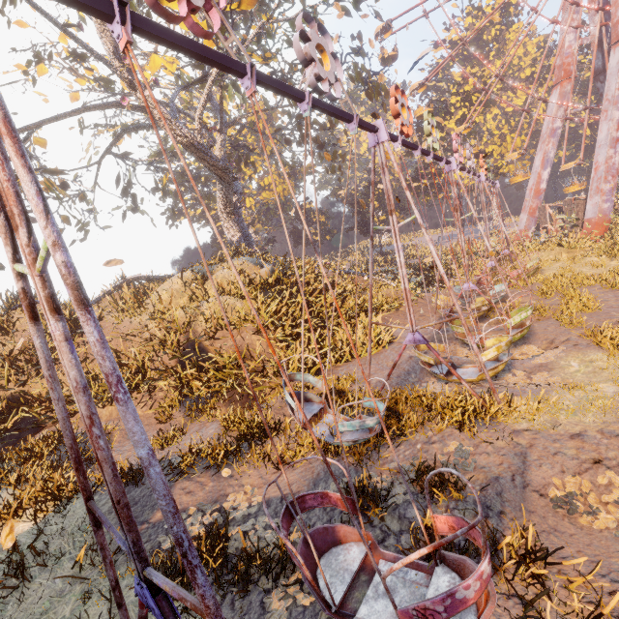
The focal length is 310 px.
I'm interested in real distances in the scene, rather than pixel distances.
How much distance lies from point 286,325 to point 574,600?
931 centimetres

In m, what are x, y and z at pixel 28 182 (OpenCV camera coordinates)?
(-1.48, -0.67, 1.63)

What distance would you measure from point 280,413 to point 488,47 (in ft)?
245

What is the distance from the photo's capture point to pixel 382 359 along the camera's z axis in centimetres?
1085

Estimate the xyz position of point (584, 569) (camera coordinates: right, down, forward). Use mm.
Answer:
(3159, 2981, 3553)

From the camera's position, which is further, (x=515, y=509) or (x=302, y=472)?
(x=302, y=472)

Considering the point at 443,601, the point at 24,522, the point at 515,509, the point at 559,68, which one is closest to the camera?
the point at 443,601

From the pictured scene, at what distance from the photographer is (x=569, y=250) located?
2183 centimetres

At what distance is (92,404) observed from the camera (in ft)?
6.89

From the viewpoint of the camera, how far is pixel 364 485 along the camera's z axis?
519cm

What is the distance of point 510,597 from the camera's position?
333 cm

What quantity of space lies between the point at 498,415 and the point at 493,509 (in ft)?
6.60

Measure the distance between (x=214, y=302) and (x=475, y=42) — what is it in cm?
6953

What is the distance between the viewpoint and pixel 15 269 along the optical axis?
2252mm

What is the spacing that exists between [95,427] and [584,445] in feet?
22.0

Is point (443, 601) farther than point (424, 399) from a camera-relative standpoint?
No

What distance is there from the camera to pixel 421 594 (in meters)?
3.33

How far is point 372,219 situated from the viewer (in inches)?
268

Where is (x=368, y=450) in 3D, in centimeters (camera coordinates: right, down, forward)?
(122, 290, 637)

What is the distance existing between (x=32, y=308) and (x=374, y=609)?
4423 millimetres

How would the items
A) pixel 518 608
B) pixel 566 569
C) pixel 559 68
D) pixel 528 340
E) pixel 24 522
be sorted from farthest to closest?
1. pixel 559 68
2. pixel 528 340
3. pixel 24 522
4. pixel 566 569
5. pixel 518 608

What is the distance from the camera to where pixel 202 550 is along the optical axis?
15.9 ft
